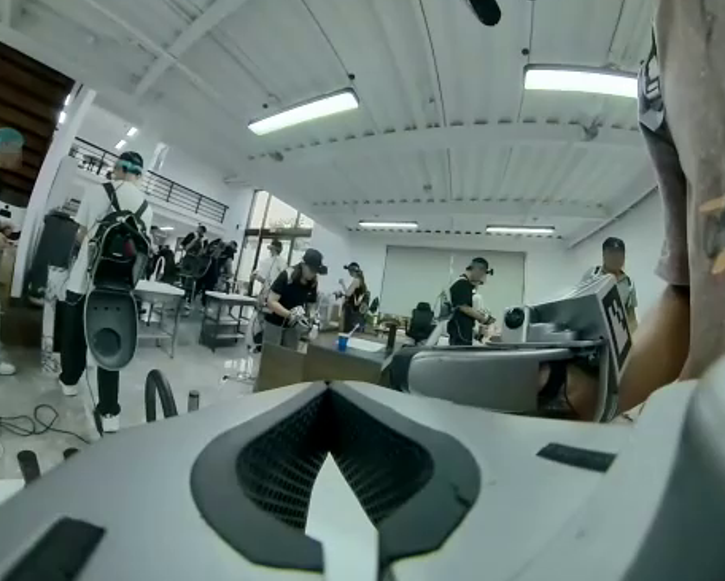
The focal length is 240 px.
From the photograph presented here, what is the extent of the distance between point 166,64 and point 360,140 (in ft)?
6.084

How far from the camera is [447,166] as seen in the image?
98.24 inches

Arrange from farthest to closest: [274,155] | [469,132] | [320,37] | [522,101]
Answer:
[274,155], [469,132], [522,101], [320,37]

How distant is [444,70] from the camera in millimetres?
1228

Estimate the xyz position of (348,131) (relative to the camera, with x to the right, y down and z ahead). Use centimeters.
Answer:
(-10.1, -152.0, 199.8)

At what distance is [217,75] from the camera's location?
1.211 m

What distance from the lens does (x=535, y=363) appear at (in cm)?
11.4

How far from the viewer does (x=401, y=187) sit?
313.5 cm

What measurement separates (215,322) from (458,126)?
3.592 metres

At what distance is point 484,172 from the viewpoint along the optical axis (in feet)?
8.347

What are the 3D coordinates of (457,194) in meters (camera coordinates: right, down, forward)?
(1.397, -1.346, 3.229)

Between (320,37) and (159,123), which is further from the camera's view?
(159,123)

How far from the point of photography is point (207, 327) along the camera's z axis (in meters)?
2.910

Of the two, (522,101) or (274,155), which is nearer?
(522,101)

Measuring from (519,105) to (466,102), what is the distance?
442mm

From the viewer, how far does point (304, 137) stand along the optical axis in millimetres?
2104

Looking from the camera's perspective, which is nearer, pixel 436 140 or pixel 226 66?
pixel 226 66

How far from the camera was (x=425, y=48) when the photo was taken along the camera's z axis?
1065 mm

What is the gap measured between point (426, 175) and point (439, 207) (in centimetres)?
89.3

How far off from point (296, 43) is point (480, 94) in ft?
4.571

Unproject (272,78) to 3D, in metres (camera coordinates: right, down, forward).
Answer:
(-0.651, -1.599, 1.323)

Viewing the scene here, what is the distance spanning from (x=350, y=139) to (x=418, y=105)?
0.802 m

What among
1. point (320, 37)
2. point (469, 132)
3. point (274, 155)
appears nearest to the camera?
point (320, 37)
